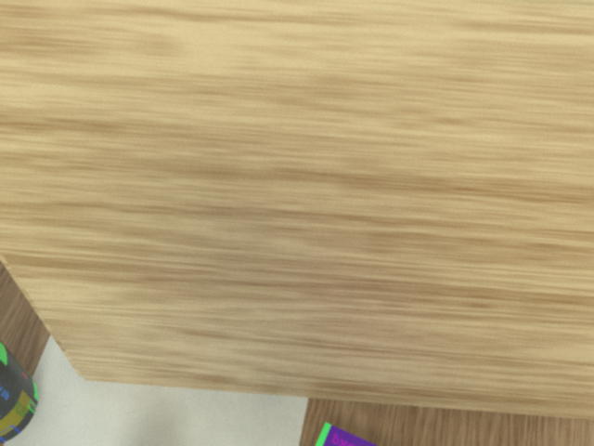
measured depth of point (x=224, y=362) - 61.3 centimetres
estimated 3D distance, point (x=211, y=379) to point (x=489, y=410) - 26.2 centimetres
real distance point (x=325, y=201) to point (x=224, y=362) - 26.7 centimetres
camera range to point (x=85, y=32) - 30.2 centimetres
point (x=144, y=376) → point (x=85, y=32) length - 42.4 centimetres
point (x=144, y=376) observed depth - 65.8 centimetres
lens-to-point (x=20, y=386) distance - 61.7 centimetres
